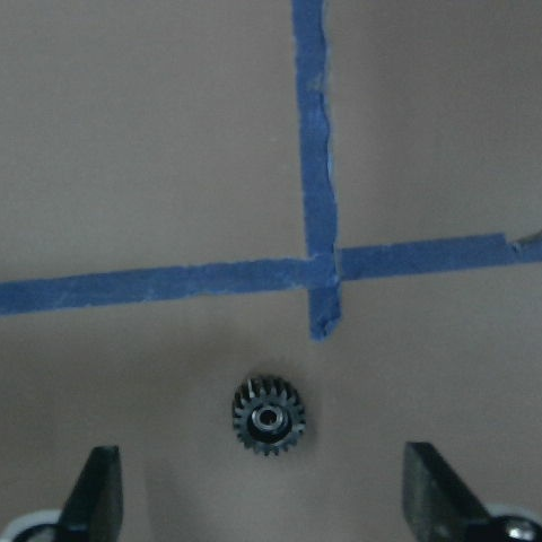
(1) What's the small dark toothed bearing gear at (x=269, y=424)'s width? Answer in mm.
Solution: Best guess: 22 mm.
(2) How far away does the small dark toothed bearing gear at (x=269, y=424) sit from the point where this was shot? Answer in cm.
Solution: About 16.1 cm from the camera.
